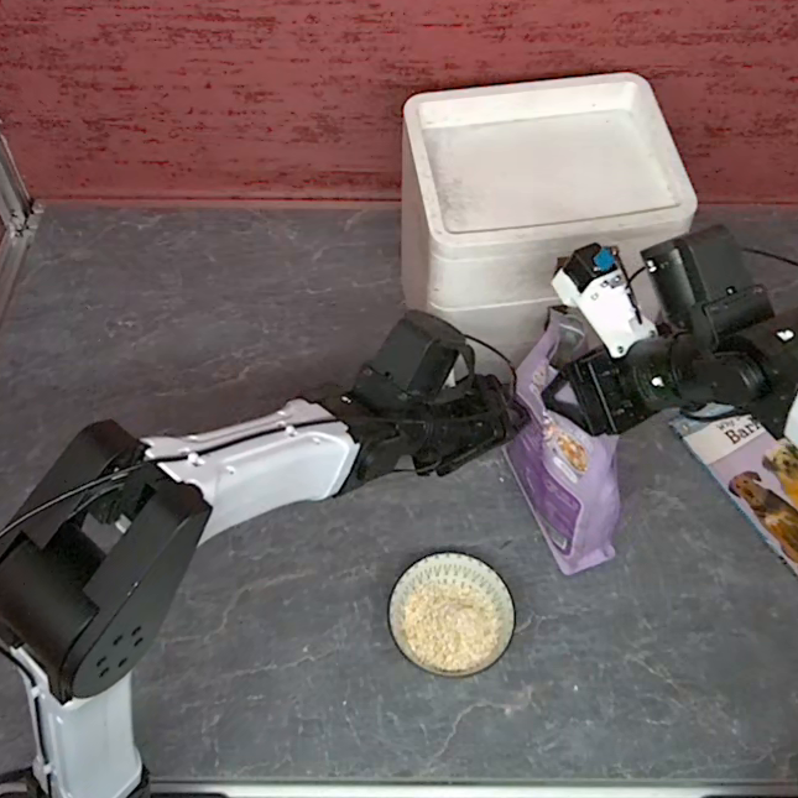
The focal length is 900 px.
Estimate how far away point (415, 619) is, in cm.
84.3
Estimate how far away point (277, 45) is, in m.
1.068
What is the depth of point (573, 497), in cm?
83.2
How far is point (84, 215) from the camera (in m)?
1.219
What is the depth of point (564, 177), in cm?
93.0
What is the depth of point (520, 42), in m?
1.063
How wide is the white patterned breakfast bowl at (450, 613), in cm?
12.2
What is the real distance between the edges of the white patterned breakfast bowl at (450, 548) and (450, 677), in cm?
11.3
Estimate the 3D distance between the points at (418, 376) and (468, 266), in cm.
18.6
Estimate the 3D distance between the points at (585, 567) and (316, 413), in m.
0.388
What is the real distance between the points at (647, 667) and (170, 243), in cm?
76.7
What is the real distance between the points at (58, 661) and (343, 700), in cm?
41.6
